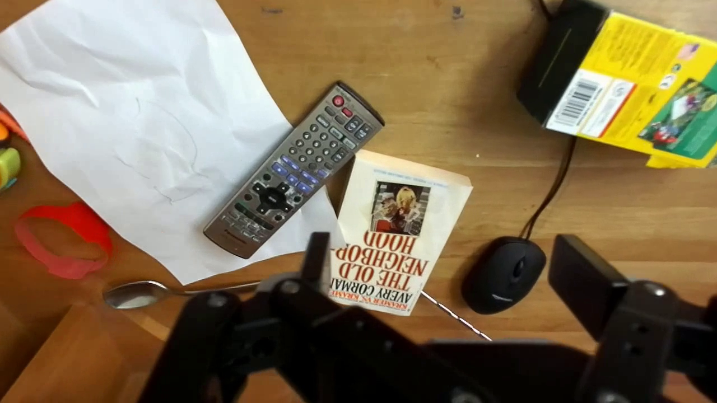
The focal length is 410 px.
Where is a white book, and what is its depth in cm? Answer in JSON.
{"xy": [399, 235], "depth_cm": 38.6}
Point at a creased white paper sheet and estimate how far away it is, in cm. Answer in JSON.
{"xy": [140, 100], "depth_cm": 32.7}
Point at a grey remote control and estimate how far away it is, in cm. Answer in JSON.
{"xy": [294, 170], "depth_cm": 34.5}
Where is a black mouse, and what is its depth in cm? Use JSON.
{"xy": [504, 275], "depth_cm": 40.7}
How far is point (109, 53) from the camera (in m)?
0.306
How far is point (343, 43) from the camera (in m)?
0.301
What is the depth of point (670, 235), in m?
0.400
